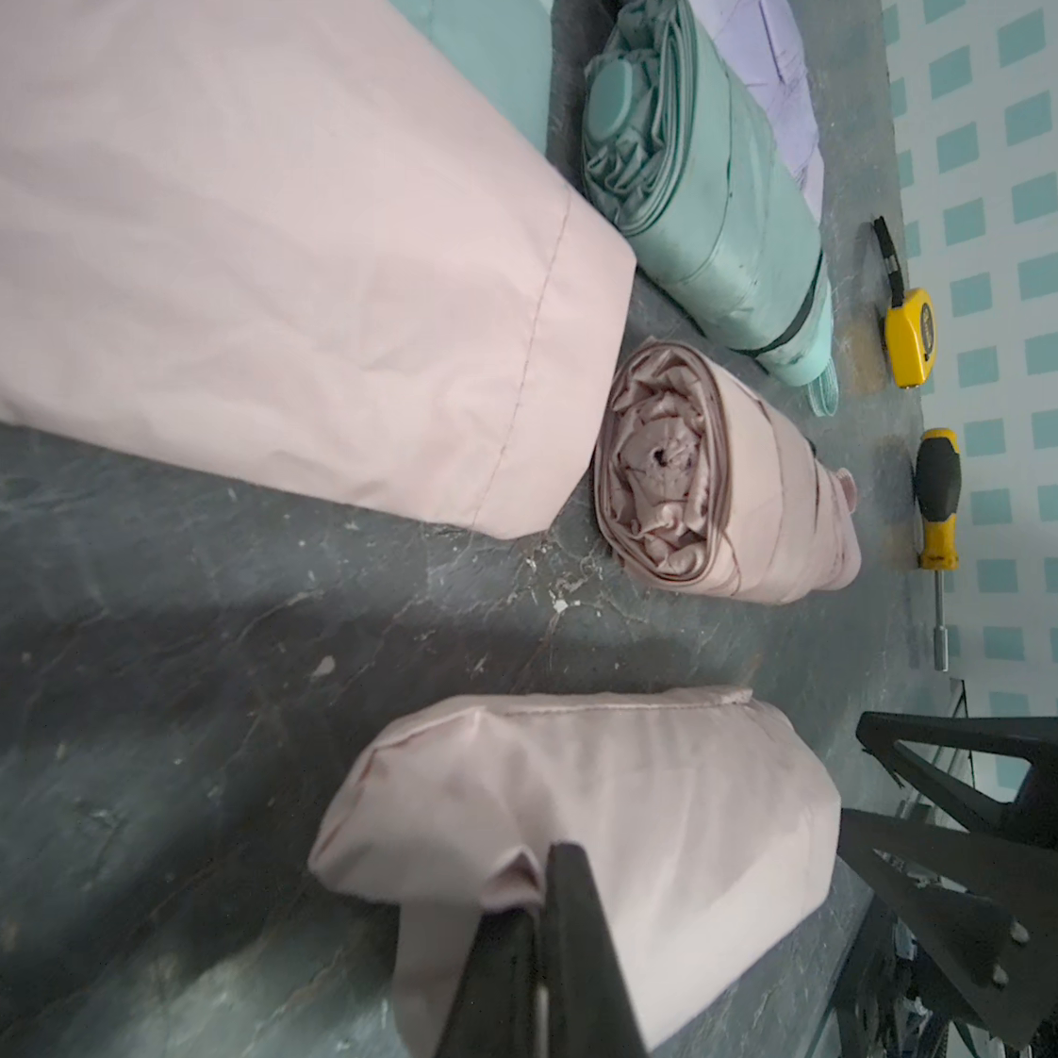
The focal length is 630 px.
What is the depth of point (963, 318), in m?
0.572
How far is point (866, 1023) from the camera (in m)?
0.320
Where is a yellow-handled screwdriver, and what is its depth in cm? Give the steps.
Location: (936, 455)
Edge pixels: (937, 429), (937, 669)
Apparent span = 669 - 429 = 240 px
Actual span ≈ 18.0 cm
Distance = focal length · actual span / apparent span = 630 · 18.0 / 240 = 47.2 cm
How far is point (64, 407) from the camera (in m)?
0.084
